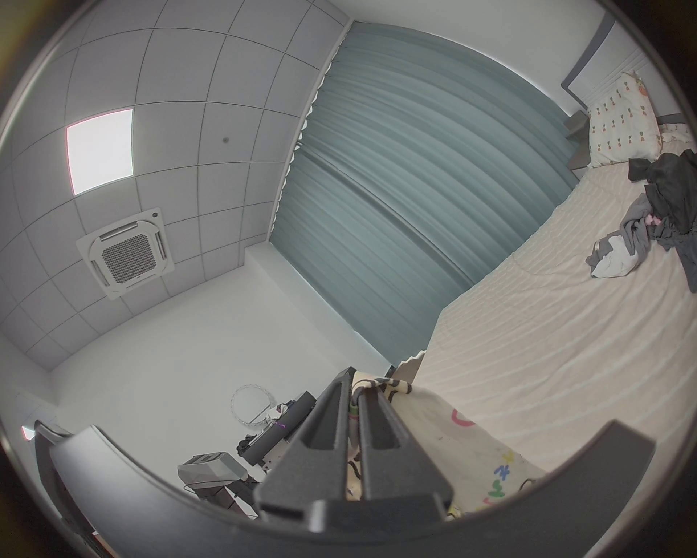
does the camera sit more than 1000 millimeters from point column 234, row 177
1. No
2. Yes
2

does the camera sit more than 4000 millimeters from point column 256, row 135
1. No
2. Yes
1

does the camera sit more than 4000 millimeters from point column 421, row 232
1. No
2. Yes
1

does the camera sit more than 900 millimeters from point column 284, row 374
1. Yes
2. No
1

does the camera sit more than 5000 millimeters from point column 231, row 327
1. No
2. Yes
1

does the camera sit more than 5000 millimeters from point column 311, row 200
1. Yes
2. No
2

